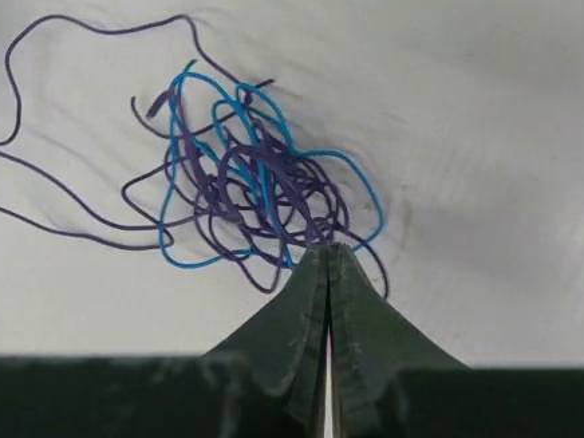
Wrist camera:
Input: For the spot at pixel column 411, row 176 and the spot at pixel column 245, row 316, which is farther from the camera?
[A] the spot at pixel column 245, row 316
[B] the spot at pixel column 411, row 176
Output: A
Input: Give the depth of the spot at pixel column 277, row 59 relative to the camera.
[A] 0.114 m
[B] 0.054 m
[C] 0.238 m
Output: C
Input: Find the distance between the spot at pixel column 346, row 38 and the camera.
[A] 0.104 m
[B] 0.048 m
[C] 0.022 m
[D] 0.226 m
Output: D
